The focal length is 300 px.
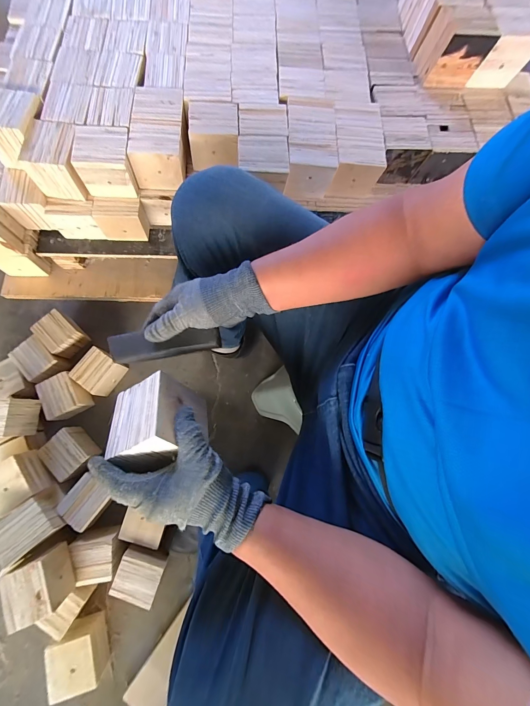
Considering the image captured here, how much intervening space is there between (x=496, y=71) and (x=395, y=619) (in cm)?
90.3

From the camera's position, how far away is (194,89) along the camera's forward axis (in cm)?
52.8

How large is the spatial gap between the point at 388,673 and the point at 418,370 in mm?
253

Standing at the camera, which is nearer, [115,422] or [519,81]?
[115,422]

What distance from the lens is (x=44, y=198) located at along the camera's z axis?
0.54 meters

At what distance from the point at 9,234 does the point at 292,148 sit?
58.2cm

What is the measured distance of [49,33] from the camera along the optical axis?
0.51 m

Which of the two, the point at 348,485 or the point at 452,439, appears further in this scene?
the point at 348,485

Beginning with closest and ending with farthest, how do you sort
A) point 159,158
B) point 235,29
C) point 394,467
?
point 394,467
point 159,158
point 235,29

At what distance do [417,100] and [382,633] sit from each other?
0.83 m

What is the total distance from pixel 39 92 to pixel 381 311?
2.299 feet

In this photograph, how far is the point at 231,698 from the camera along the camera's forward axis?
12.18 inches

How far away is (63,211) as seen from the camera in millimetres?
546

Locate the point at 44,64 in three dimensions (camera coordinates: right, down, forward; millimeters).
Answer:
(-416, -546, 490)

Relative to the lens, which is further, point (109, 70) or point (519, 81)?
point (519, 81)

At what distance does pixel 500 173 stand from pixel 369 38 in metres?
0.66

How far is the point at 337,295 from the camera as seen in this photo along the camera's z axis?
0.38 meters

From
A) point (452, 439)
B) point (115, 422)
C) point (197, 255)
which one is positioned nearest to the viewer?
point (452, 439)

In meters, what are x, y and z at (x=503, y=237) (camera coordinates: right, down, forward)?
(0.168, -0.084, 0.223)

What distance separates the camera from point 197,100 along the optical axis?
51.9 cm

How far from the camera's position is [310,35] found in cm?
58.3

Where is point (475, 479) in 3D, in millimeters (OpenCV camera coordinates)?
(138, 81, 222)

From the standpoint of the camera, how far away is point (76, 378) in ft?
2.31
